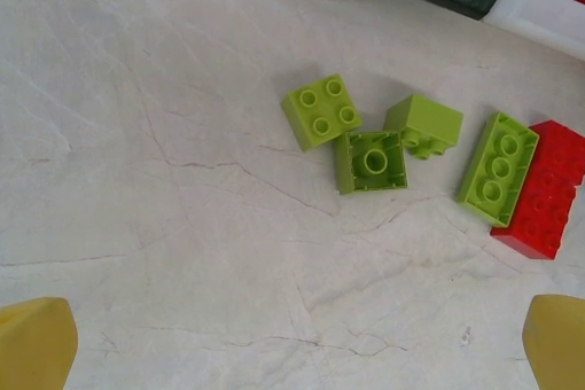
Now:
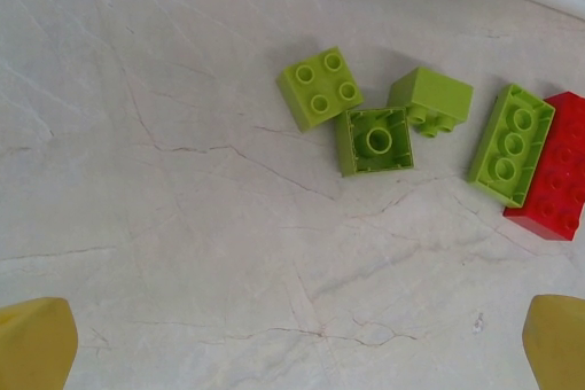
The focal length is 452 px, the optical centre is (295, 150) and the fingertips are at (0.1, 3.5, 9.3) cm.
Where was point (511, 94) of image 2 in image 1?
[498, 121]
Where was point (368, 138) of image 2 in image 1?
[365, 159]
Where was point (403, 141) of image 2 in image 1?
[397, 163]
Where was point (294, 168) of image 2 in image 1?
[295, 185]
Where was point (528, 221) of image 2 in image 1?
[513, 241]
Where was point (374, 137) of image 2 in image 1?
[371, 158]
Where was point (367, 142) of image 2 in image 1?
[364, 163]
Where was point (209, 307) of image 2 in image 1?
[212, 315]
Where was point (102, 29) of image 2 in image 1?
[120, 51]
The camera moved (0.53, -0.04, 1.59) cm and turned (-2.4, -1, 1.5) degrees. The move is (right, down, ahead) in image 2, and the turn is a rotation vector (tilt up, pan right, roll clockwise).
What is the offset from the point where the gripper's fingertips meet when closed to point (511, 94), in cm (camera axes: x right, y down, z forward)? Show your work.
Match in image 1: (498, 121)
Lens distortion: small
With the camera's turn undone = (498, 121) rotated by (2.4, 1, -1.5) degrees = (507, 96)
Parallax in x = 507 - 511 = -4 px, too small to triangulate
Depth ≈ 25.9 cm
Right of the camera = (x - centre x) * depth / focal length = (511 - 295) * 25.9 / 452 = 12.4 cm
Down from the camera = (y - centre y) * depth / focal length = (94 - 150) * 25.9 / 452 = -3.2 cm
From the fingertips = (right, down, depth) - fingertips = (12.4, -3.2, 25.9) - (0.1, 3.5, 9.3) = (12.3, -6.7, 16.6) cm
Between the fingers? no
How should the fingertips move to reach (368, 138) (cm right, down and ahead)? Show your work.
Match in image 1: (365, 159)
Lens distortion: small
With the camera's turn undone = (365, 159) rotated by (2.4, 1, -1.5) degrees = (373, 138)
Parallax in x = 373 - 368 = 5 px, too small to triangulate
Depth ≈ 21.9 cm
Right of the camera = (x - centre x) * depth / focal length = (368 - 295) * 21.9 / 452 = 3.5 cm
Down from the camera = (y - centre y) * depth / focal length = (138 - 150) * 21.9 / 452 = -0.6 cm
From the fingertips = (right, down, depth) - fingertips = (3.5, -0.6, 21.9) - (0.1, 3.5, 9.3) = (3.4, -4.1, 12.6) cm
Between the fingers? no
